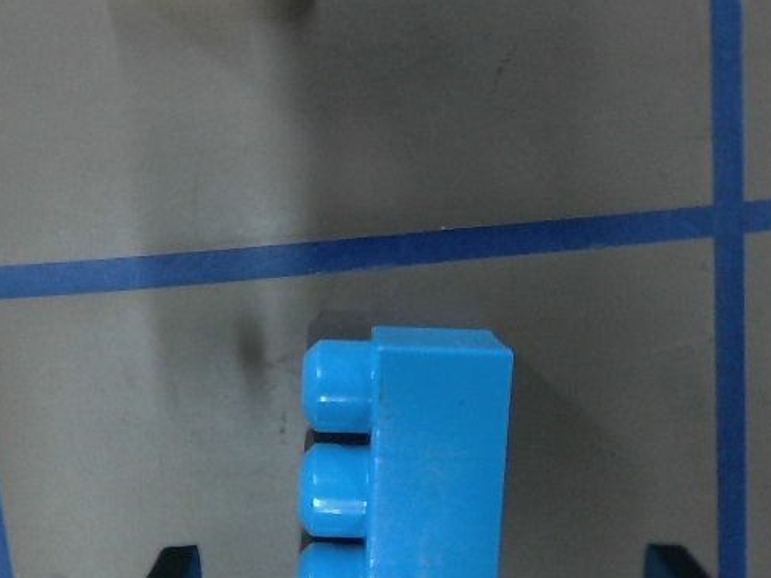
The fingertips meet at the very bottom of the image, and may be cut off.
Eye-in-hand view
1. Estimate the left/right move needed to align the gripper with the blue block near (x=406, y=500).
3mm to the left.
